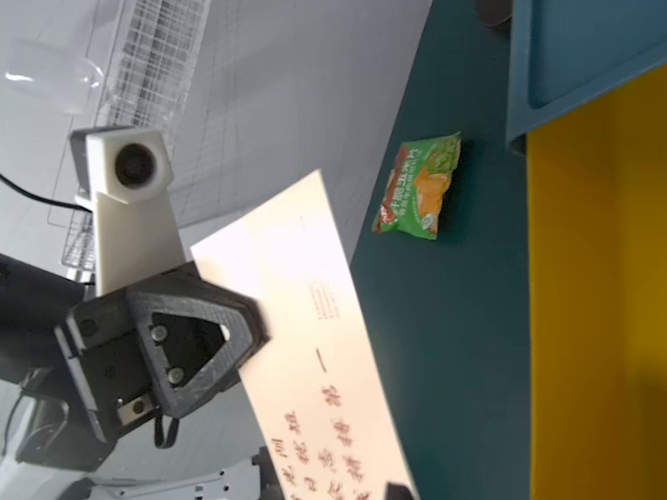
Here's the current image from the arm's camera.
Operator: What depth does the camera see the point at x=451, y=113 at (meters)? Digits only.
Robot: 0.610
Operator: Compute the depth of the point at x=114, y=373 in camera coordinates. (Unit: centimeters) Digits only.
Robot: 20.7
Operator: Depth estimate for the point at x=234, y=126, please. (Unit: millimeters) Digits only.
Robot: 688
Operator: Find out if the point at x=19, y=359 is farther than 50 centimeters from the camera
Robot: No
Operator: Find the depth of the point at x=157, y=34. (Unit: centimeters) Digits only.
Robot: 59.8
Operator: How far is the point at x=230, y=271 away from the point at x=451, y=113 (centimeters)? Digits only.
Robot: 49.3
